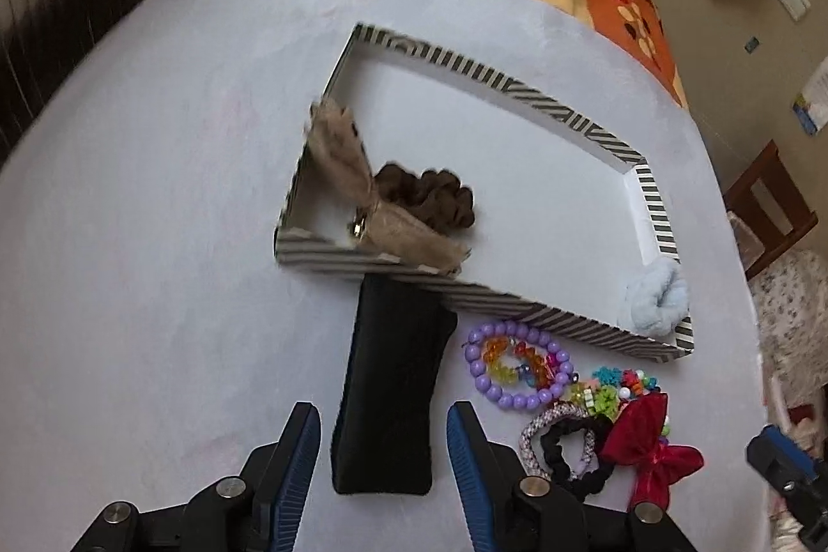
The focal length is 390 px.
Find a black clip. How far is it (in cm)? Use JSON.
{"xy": [388, 395], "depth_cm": 17.7}
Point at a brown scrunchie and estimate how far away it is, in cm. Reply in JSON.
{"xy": [430, 197], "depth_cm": 23.0}
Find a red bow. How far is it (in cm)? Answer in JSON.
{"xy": [650, 446], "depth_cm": 21.7}
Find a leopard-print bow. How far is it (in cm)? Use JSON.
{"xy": [360, 184], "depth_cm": 19.6}
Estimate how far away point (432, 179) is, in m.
0.234
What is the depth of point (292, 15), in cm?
29.1
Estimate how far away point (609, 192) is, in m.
0.339
